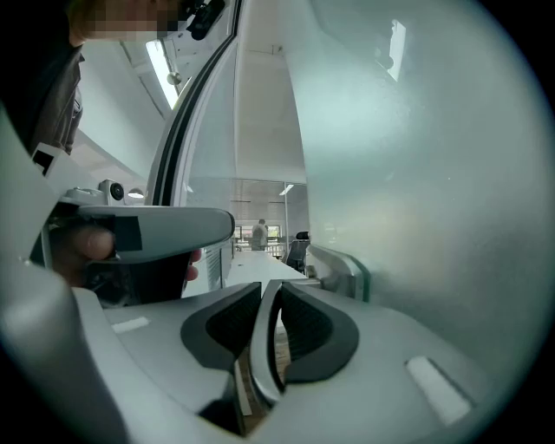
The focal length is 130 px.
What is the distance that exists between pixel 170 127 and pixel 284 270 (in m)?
1.311

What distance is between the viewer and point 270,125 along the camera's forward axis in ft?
9.916

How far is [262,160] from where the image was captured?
11.077ft

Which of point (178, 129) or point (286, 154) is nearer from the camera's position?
point (178, 129)

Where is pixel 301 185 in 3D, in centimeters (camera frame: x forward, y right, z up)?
(360.0, 72.1, 93.8)

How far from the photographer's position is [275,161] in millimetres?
3454

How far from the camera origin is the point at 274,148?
11.328 ft

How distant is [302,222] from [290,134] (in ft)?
8.294

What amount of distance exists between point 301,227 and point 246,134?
2991 mm

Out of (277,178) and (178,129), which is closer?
(178,129)

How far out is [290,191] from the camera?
11.567 feet

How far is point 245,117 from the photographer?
8.879ft

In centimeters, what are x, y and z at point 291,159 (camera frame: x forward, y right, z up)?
(355.9, 46.0, 167.1)

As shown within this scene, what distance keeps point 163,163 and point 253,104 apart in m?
3.222

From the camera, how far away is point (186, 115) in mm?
252

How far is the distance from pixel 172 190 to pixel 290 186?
344.6 centimetres

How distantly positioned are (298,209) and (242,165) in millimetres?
1911

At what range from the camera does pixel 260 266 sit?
4.737 ft

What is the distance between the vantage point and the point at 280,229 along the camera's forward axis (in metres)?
3.434

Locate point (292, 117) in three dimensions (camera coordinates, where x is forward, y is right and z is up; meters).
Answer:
(2.772, 0.420, 2.496)
